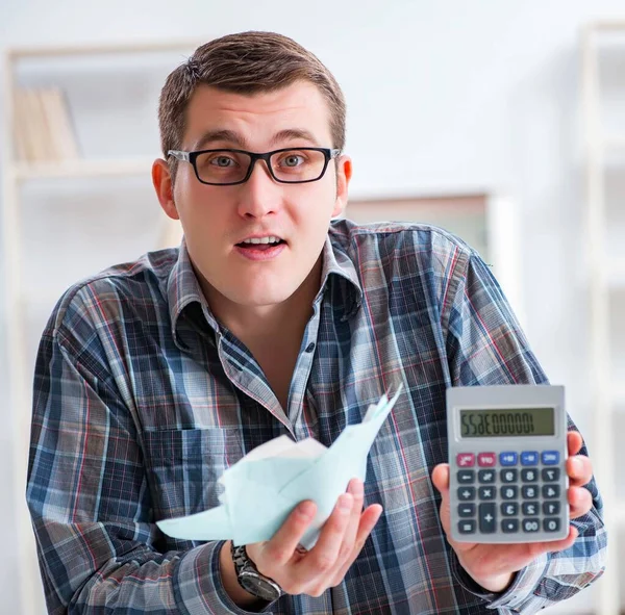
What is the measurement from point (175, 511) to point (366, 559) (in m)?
0.26

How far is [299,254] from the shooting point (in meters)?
1.16

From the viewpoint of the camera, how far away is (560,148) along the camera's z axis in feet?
10.0

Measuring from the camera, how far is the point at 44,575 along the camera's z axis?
3.69 ft

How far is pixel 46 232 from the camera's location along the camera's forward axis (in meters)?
3.10

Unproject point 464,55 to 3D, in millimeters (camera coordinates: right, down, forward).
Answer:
(529, -880, 3059)

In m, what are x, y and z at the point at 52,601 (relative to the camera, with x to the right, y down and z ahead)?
(-0.33, 0.38, 1.12)

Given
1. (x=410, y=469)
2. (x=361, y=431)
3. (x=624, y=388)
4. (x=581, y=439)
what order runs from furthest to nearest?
(x=624, y=388) > (x=410, y=469) > (x=581, y=439) > (x=361, y=431)

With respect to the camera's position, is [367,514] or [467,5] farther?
[467,5]

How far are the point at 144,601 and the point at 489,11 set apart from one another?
257 cm

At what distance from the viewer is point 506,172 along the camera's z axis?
3082 mm

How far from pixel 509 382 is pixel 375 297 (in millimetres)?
232

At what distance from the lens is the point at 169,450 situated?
46.4 inches

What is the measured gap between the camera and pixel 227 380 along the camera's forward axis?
47.9 inches

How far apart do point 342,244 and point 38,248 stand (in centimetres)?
201

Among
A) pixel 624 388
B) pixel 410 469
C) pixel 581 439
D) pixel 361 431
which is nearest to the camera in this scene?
pixel 361 431

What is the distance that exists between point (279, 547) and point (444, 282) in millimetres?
531

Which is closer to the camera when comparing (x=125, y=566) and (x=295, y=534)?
(x=295, y=534)

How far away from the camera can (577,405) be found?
10.1ft

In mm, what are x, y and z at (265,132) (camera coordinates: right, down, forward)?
(-62, -227, 1138)

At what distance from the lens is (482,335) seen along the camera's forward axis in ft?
4.00

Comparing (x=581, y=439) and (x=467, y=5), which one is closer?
(x=581, y=439)

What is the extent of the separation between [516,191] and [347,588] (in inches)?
85.3
